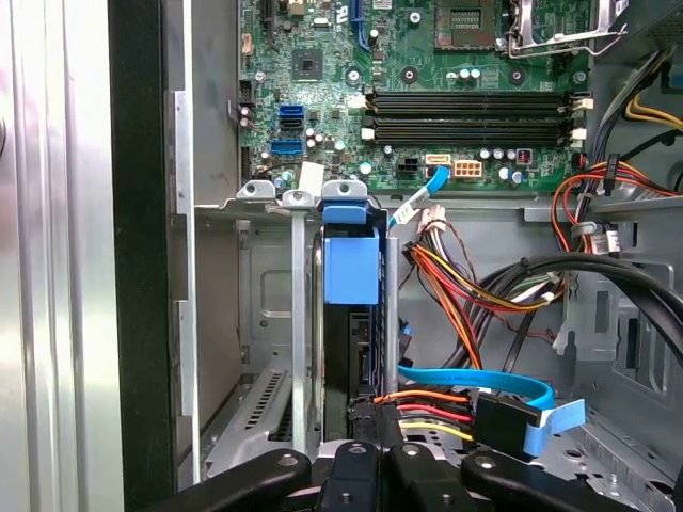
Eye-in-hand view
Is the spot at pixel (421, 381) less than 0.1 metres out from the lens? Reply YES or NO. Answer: NO.
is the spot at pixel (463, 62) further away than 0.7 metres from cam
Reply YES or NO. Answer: NO.
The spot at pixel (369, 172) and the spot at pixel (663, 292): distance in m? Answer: They're about 0.188 metres apart.
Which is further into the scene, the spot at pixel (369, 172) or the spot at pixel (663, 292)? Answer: That would be the spot at pixel (369, 172).
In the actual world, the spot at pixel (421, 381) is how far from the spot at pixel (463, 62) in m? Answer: Estimated: 0.225 metres.
